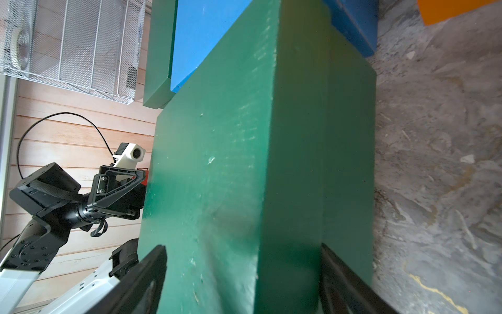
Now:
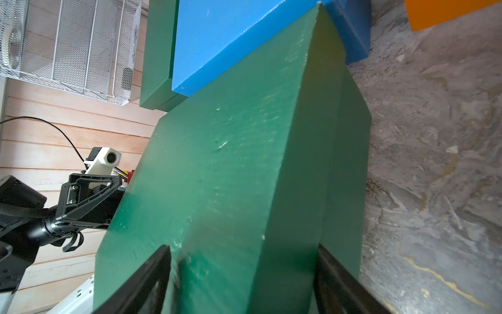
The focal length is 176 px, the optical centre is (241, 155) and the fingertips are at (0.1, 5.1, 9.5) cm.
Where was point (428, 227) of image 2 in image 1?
[438, 244]
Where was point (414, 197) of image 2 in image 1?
[422, 210]
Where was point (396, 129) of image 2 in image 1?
[404, 134]
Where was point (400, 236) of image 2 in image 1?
[406, 251]
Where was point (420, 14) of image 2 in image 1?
[433, 6]
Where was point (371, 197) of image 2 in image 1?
[375, 208]
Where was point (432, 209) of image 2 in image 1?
[442, 224]
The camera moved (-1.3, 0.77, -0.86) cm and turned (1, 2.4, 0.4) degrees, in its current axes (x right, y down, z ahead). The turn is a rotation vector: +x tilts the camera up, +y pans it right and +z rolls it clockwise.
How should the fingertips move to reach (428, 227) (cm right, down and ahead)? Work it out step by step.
In image 1: (438, 244)
Lens distortion: small, but non-square pixels can throw off triangulation
Depth by eye ≈ 14.4 cm
Right of the camera ≈ 15.4 cm
Down from the camera ≈ 5.5 cm
From the fingertips = (right, down, depth) - fingertips = (15.4, 5.5, 14.4) - (0.1, 5.1, 9.5) = (15.3, 0.4, 4.9) cm
Between the fingers? no
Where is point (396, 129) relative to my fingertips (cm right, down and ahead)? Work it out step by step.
In image 1: (404, 134)
Lens distortion: small
Without the rotation = (404, 134) rotated by (-1, -2.4, -0.4) degrees = (390, 137)
Shift in y = 137 - 129 = 8 px, too small to triangulate
Depth by eye ≈ 16.4 cm
Right of the camera = (x - centre x) · depth / focal length = (396 - 241) · 16.4 / 176 = 14.4 cm
Down from the camera = (y - centre y) · depth / focal length = (129 - 155) · 16.4 / 176 = -2.4 cm
From the fingertips = (right, down, depth) - fingertips = (14.4, -2.4, 16.4) - (0.1, 5.1, 9.5) = (14.3, -7.5, 6.9) cm
Between the fingers? no
